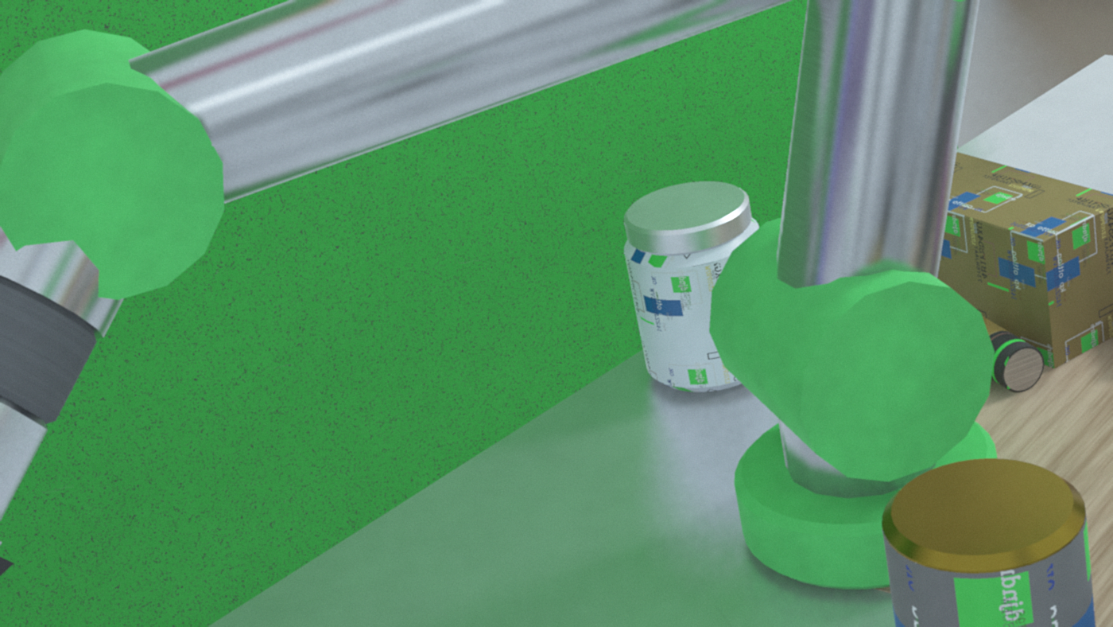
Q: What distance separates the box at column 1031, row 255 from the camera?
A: 38.3in
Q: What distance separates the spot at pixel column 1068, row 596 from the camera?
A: 26.5in
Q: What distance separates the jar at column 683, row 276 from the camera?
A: 39.7in
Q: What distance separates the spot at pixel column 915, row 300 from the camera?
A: 31.4in
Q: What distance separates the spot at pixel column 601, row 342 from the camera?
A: 51.3in
